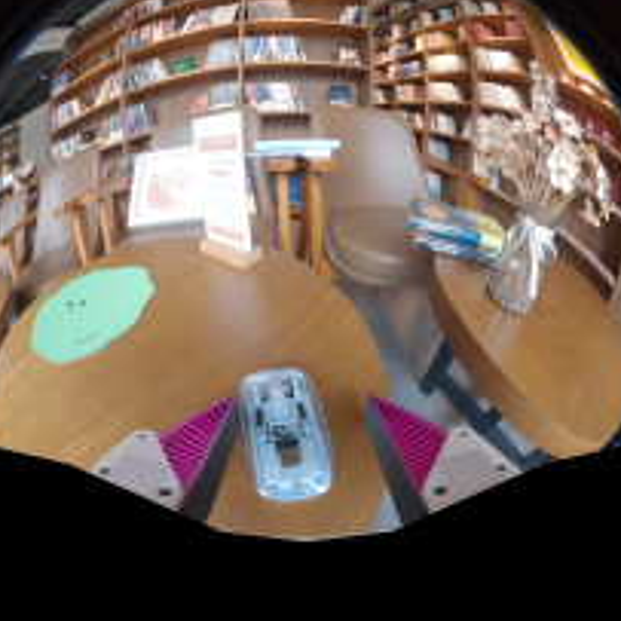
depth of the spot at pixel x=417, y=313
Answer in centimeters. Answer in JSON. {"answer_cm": 117.5}
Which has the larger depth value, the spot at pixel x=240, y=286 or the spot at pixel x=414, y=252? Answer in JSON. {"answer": "spot at pixel x=414, y=252"}
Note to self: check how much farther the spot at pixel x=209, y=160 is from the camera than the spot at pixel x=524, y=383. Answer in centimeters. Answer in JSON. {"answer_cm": 10.0}
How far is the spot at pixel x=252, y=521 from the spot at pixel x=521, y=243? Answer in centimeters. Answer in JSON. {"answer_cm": 40.0}
